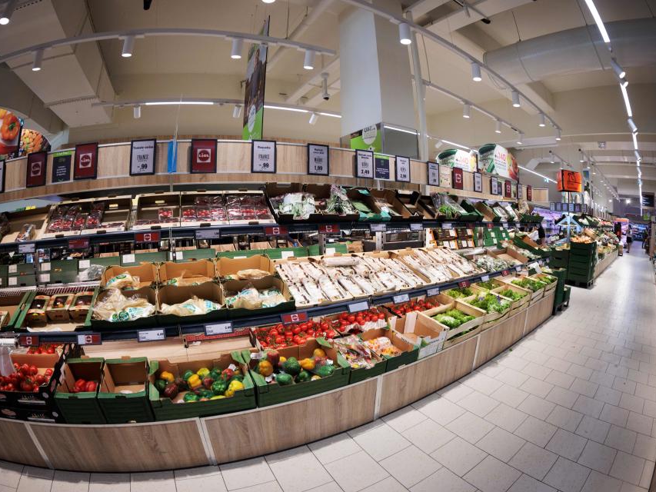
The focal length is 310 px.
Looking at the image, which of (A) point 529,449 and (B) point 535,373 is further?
(B) point 535,373

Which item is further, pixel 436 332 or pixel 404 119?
pixel 404 119

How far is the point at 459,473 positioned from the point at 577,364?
2.92m

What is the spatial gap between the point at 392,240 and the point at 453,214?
1914 millimetres

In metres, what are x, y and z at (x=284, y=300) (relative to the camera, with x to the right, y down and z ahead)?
(-0.33, 0.41, 2.35)

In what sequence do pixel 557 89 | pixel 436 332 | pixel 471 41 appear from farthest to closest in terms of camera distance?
pixel 557 89 → pixel 471 41 → pixel 436 332

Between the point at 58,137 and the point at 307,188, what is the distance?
34.6 feet

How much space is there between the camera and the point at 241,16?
20.5ft

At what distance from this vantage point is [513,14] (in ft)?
20.5

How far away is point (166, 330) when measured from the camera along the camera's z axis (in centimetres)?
201

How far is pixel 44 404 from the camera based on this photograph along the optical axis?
2.03 meters

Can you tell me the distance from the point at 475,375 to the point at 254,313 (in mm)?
2821

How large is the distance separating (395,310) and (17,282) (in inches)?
148

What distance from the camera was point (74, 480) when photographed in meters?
2.11

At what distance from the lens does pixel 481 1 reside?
194 inches

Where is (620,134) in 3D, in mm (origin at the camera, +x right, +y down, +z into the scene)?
(9567, -3636, 10233)

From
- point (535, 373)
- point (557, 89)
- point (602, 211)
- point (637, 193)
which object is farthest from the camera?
point (637, 193)

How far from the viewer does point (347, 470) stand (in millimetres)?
2230

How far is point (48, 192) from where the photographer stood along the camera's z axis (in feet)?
8.65

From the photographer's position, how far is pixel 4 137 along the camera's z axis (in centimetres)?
804

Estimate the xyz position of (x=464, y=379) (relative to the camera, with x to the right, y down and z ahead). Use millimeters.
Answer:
(1519, 1491, 3486)

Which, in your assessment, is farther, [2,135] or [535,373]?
[2,135]

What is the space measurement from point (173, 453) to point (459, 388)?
8.92ft
